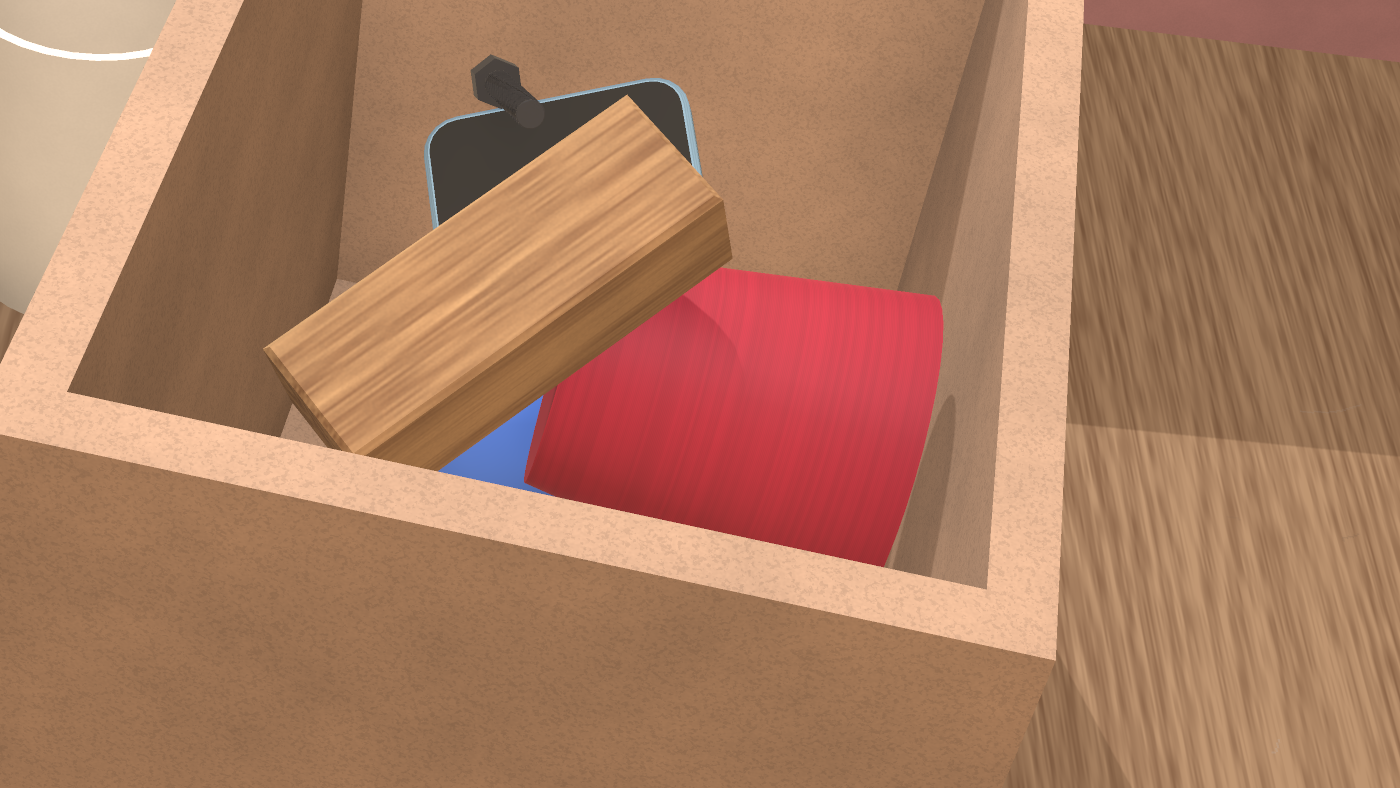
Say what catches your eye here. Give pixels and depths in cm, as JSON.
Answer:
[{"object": "cup", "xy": [755, 413], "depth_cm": 56.2}, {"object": "block", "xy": [506, 296], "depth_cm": 53.7}]

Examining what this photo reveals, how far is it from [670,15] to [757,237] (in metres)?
0.084

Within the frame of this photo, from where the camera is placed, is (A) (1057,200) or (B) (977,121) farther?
(B) (977,121)

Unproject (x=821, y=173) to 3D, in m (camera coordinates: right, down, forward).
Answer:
(0.036, -0.066, 0.759)

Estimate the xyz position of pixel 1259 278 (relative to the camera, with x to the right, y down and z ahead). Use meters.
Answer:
(0.197, -0.041, 0.897)

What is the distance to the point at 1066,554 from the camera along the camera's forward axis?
2.583 feet

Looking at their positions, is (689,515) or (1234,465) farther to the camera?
(1234,465)

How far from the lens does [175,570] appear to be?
0.478 meters

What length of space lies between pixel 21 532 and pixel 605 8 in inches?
11.93

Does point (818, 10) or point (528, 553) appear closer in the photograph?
point (528, 553)

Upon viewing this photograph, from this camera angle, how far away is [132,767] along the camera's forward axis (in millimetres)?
523

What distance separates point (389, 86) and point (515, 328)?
0.797 feet

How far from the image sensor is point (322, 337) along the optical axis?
537mm

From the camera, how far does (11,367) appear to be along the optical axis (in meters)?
0.470

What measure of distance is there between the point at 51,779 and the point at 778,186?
1.039ft

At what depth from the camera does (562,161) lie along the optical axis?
0.550m

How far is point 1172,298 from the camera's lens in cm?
88.1

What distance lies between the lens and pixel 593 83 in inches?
29.40
